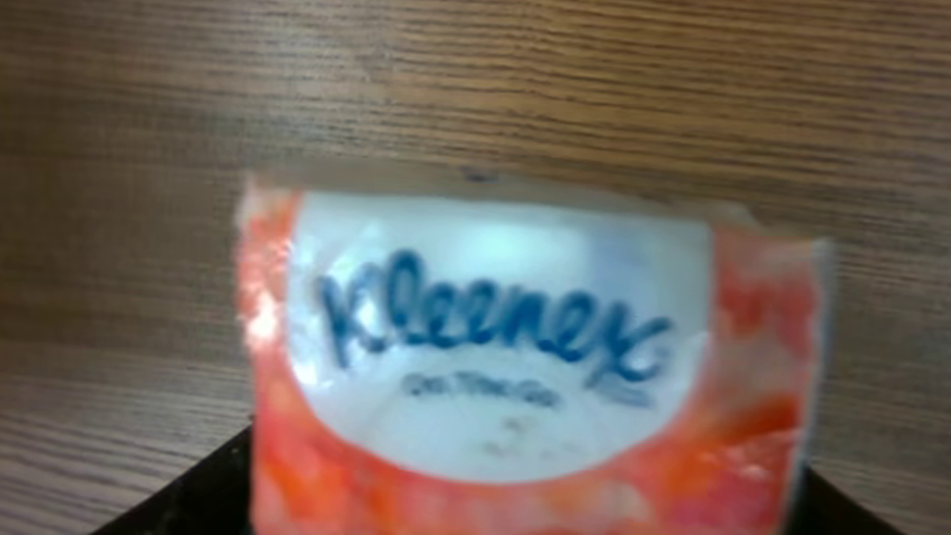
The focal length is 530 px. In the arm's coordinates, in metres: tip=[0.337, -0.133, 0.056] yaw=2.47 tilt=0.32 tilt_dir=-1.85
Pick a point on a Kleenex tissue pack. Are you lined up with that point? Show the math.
Kleenex tissue pack: at (516, 355)
Going straight down, the gripper lands at: (525, 319)
Error right in the picture ≈ 0.007 m
Error up in the picture ≈ 0.027 m, after correcting for the viewing angle (in raw pixels, the point is below the landing spot)
Picture right, in the arm's axes = (cos(yaw), sin(yaw)) = (cos(2.47), sin(2.47)) = (-0.783, 0.622)
Picture up, in the arm's axes = (-sin(yaw), cos(yaw)) = (-0.622, -0.783)
Move = error right × picture right + error up × picture up = 0.007 × (-0.783, 0.622) + 0.027 × (-0.622, -0.783) = (-0.022, -0.017) m
Target = tip + move = (0.337, -0.133) + (-0.022, -0.017) = (0.315, -0.150) m
Length of the move = √((-0.022)² + (-0.017)²) = 0.028 m
Lined up (within 0.02 m)? 0.028 ≥ 0.02, so no
